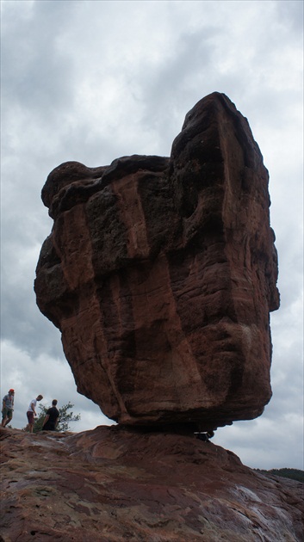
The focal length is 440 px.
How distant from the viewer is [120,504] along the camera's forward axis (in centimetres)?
570

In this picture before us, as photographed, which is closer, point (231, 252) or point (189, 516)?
point (189, 516)

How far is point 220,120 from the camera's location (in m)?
8.30

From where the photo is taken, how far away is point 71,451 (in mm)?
8945

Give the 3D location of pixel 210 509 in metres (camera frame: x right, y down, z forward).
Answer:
(0.81, 3.30, 6.01)

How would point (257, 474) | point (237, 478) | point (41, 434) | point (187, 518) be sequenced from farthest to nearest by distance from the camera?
point (41, 434) > point (257, 474) > point (237, 478) > point (187, 518)

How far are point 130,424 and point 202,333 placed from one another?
2.59 metres

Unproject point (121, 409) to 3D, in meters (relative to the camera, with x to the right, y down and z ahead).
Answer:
(-0.63, 2.89, 9.06)

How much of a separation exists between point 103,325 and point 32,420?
244 inches

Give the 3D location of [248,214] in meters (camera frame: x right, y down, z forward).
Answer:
(1.95, -1.14, 8.80)

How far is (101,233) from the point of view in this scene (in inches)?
386

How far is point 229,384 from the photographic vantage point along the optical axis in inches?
301

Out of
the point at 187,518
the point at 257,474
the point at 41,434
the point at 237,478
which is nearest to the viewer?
the point at 187,518

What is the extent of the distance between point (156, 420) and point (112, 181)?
526cm

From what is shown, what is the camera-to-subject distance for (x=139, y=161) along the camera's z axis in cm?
972

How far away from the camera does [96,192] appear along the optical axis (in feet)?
33.5

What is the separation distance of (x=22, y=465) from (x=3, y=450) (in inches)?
57.7

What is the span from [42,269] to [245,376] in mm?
5970

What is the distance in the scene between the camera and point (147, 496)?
19.7 ft

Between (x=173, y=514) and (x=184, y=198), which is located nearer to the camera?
(x=173, y=514)

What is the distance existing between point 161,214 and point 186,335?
102 inches

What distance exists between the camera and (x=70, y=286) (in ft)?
33.7

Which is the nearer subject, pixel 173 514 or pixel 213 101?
pixel 173 514
